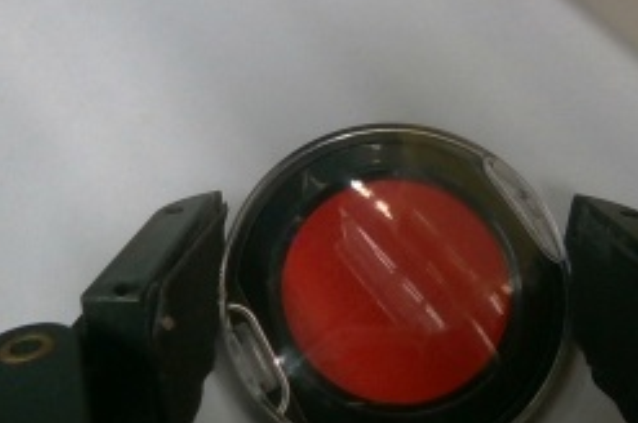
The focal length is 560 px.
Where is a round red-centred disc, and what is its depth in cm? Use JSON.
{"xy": [396, 290], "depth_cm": 8.4}
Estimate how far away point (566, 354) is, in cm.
8.8
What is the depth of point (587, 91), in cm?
12.1
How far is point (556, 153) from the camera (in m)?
0.116
